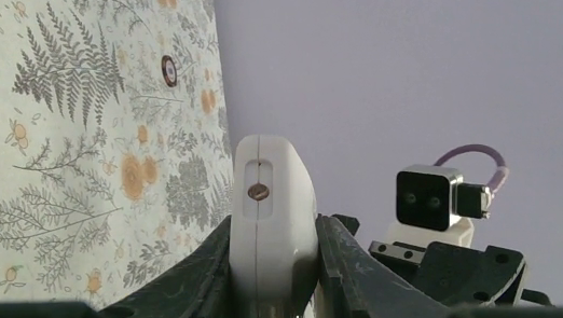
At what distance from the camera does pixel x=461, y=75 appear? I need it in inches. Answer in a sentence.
Along the camera's viewing axis, pixel x=461, y=75 is 31.0 inches out.

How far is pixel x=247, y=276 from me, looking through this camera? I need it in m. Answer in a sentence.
In this image, the depth of pixel x=247, y=276 is roughly 0.104 metres.

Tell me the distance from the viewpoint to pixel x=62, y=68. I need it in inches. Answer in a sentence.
Along the camera's viewing axis, pixel x=62, y=68 is 14.4 inches out.

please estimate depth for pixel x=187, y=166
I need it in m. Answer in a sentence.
The distance from the camera to pixel x=187, y=166 is 0.608 metres.

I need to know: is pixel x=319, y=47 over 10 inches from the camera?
yes

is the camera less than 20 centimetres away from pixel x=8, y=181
no

